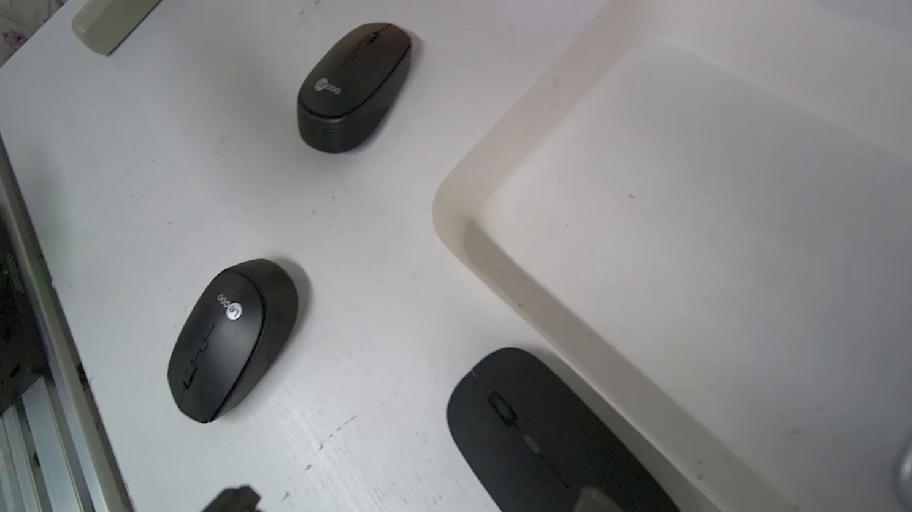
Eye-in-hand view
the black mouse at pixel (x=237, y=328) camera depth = 0.235 metres
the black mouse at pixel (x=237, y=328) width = 0.057 metres
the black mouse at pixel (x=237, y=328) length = 0.097 metres
